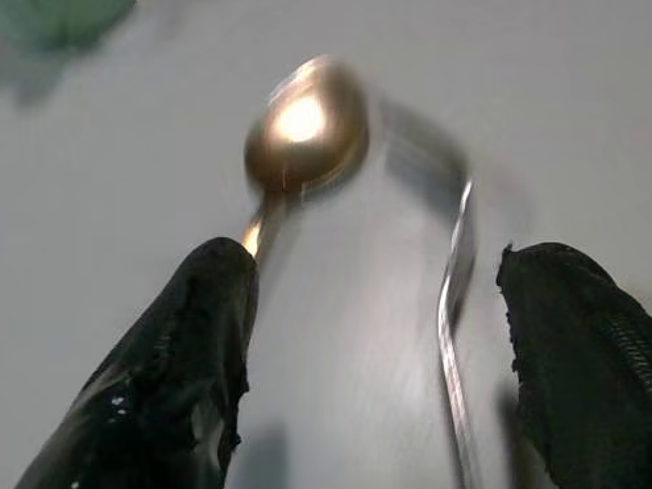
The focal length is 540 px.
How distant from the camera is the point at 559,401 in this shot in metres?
0.077

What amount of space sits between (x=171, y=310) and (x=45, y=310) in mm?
101

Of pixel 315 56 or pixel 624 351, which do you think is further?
pixel 315 56

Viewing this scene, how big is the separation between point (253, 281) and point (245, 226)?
0.065 m

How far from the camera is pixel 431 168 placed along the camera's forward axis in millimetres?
164

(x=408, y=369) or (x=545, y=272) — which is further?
(x=408, y=369)

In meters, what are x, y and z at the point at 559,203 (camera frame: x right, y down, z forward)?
(0.065, -0.011, 0.146)

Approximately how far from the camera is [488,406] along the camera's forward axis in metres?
0.117

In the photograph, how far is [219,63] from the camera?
0.229 m

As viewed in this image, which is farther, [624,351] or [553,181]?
[553,181]

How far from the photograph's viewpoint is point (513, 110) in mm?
174

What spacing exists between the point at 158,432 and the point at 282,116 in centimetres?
13.6

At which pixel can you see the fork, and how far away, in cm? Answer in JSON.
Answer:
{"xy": [453, 299], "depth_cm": 13.4}

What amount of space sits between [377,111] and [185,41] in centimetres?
11.6

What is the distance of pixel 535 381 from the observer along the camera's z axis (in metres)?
0.085

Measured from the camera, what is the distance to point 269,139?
17.7 cm

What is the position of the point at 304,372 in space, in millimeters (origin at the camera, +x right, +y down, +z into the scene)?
(-5, 31, 131)

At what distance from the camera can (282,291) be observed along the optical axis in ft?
0.484
